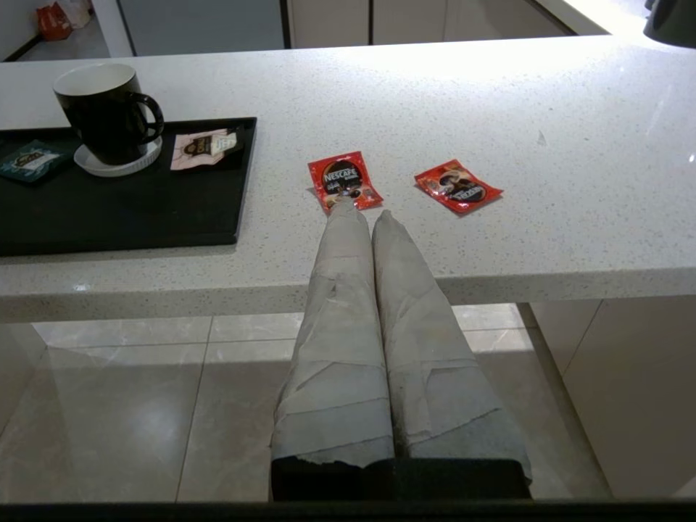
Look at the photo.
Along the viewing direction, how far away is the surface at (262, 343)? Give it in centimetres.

141.4 cm

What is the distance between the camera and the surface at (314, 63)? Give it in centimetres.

80.3 cm

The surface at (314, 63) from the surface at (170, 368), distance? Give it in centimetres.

97.1 cm

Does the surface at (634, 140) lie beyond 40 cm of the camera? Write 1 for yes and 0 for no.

1

